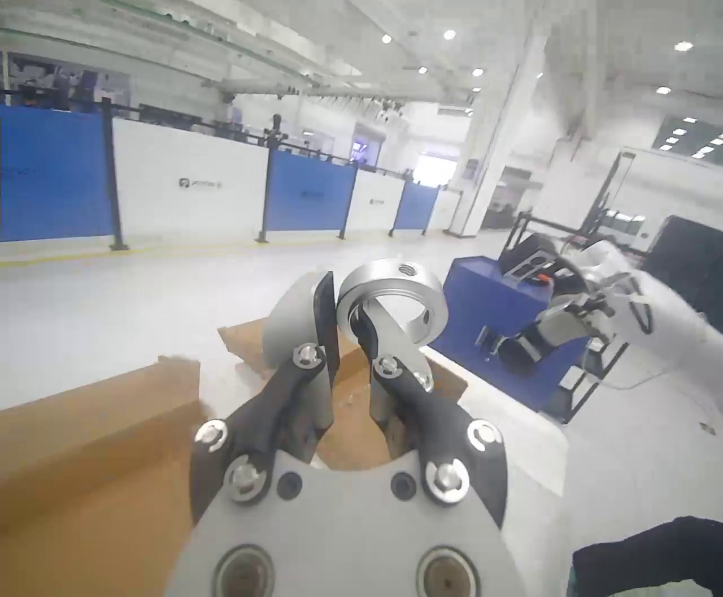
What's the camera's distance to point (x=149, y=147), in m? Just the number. 2.27
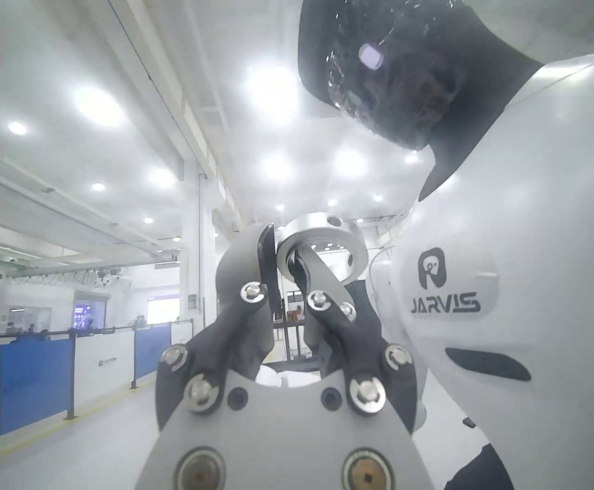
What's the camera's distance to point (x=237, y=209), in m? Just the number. 7.74
